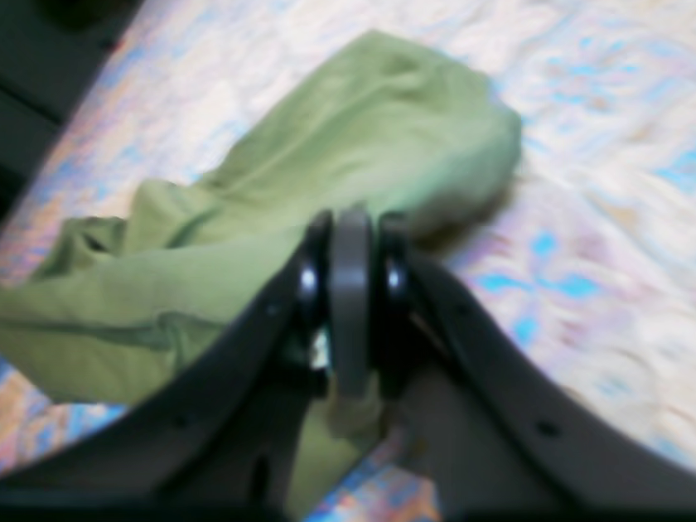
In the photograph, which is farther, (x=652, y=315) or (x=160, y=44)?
(x=160, y=44)

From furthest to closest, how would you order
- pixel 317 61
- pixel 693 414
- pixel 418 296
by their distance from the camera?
1. pixel 317 61
2. pixel 693 414
3. pixel 418 296

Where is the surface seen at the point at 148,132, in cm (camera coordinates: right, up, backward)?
(-26.9, 17.3, -62.3)

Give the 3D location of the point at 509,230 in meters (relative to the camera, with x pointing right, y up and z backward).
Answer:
(0.090, 0.017, -0.249)

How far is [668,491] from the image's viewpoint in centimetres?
4.7

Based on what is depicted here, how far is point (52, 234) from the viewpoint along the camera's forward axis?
2.209ft

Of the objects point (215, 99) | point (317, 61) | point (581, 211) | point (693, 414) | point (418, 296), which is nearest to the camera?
point (418, 296)

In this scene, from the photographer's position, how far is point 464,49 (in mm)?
328

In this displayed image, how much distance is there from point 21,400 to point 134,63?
565mm

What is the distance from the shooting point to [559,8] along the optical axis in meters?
0.290

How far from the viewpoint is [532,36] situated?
0.295 m

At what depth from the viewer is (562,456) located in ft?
0.171

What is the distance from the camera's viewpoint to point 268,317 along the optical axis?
82mm

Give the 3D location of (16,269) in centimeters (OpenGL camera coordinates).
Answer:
(-50.0, -1.3, -70.1)

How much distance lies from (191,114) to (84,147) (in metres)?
0.306

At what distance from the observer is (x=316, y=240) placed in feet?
0.343

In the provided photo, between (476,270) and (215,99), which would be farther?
(215,99)

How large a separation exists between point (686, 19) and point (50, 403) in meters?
0.603

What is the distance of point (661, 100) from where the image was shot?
0.227 meters

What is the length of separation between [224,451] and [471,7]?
14.67 inches

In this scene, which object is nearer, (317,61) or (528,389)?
(528,389)

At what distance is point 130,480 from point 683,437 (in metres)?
0.202

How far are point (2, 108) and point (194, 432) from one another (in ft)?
7.794
